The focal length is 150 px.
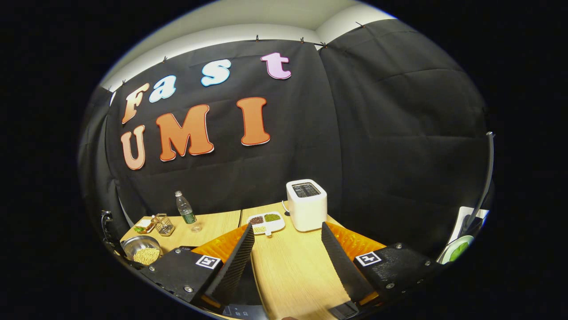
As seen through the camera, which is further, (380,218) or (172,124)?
(380,218)

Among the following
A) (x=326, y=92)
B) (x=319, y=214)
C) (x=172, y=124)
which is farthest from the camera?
(x=326, y=92)

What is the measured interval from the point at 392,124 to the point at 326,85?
0.565 m

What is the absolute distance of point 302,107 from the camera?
83.9 cm

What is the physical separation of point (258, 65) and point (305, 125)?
57.0 cm

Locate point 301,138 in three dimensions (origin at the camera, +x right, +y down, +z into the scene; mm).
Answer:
(104, -178, 857)

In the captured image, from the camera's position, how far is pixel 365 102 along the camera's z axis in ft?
2.209

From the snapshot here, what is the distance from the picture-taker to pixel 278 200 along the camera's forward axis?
87.1 centimetres

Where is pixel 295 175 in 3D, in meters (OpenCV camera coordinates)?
(0.070, 0.084, 0.883)

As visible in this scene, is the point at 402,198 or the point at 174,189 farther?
the point at 174,189

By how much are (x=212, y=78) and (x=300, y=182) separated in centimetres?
85.3

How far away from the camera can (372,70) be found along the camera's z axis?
54.3 cm

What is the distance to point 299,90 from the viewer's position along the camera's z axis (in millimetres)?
815

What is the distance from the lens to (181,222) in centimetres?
56.8

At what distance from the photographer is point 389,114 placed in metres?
0.561

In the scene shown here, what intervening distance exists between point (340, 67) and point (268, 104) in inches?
24.54

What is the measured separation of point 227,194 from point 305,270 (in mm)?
649

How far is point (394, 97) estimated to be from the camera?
1.636 ft

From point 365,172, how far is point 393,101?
51.4 centimetres

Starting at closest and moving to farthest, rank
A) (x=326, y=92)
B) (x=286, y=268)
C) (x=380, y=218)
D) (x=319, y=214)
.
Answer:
1. (x=286, y=268)
2. (x=319, y=214)
3. (x=380, y=218)
4. (x=326, y=92)

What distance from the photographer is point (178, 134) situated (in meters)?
0.633

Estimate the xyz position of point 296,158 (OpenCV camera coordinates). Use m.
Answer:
(0.074, -0.038, 0.869)
